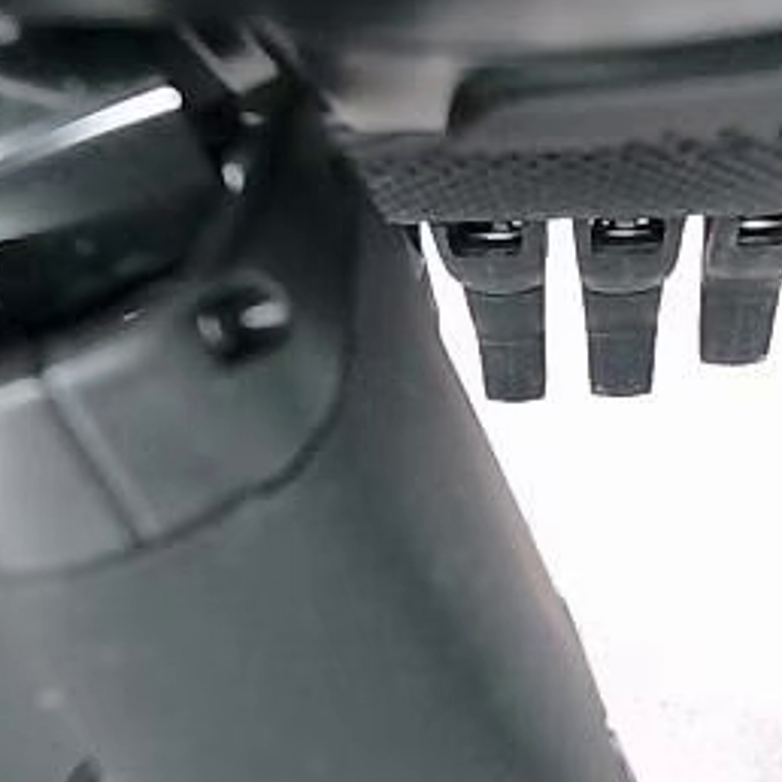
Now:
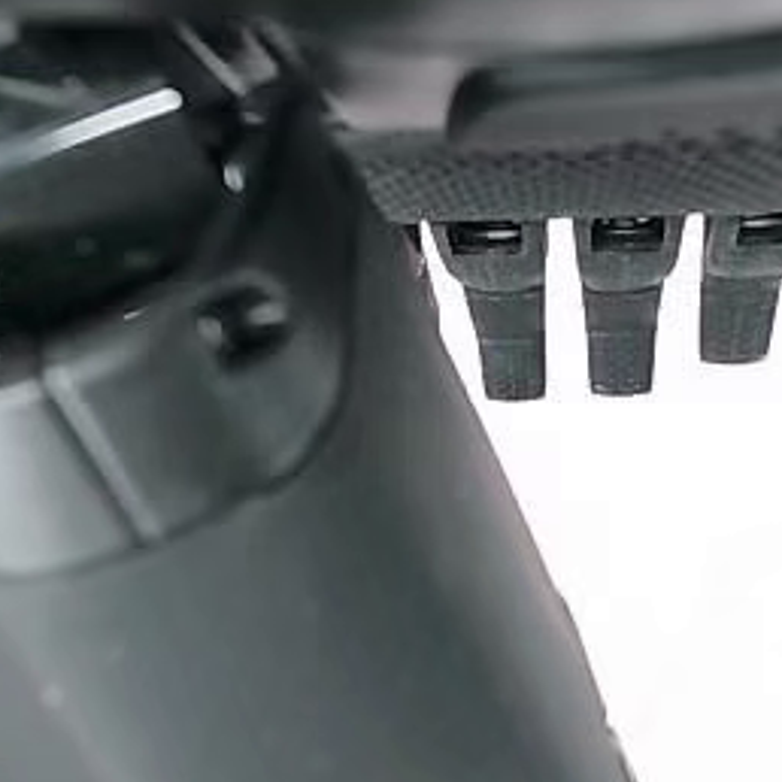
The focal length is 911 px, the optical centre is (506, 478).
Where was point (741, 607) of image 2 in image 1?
hidden
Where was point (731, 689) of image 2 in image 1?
hidden
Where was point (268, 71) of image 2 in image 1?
on the gripper
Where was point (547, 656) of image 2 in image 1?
on the gripper
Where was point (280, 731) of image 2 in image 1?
on the gripper
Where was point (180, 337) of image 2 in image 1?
on the gripper
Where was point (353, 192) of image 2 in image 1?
on the gripper
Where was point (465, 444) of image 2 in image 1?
on the gripper
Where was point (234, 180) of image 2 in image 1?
on the gripper
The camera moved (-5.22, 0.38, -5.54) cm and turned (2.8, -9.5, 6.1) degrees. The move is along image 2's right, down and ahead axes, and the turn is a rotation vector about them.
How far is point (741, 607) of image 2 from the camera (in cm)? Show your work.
Match in image 1: hidden, so can't triangulate
Depth by eye ≈ 58.8 cm
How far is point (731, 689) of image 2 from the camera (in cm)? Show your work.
Match in image 1: hidden, so can't triangulate
Depth by eye ≈ 59.0 cm
